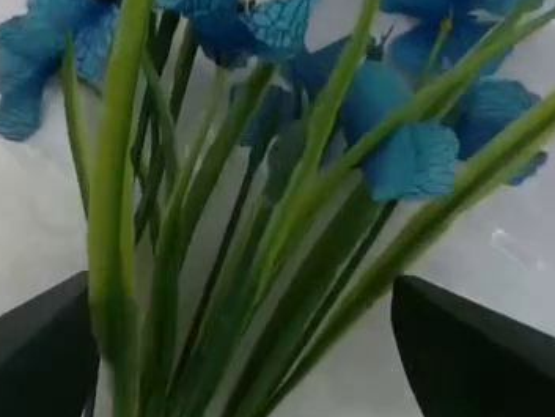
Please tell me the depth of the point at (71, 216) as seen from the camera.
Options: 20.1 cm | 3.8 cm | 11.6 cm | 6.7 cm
11.6 cm
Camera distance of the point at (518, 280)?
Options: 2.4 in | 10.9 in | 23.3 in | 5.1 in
5.1 in
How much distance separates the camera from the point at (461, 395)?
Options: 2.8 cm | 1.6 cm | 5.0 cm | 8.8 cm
8.8 cm
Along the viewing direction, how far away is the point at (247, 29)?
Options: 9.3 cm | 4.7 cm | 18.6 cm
9.3 cm
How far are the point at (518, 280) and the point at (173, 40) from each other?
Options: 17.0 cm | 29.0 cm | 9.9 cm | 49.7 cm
9.9 cm
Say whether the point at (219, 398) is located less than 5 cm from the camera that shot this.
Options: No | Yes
No
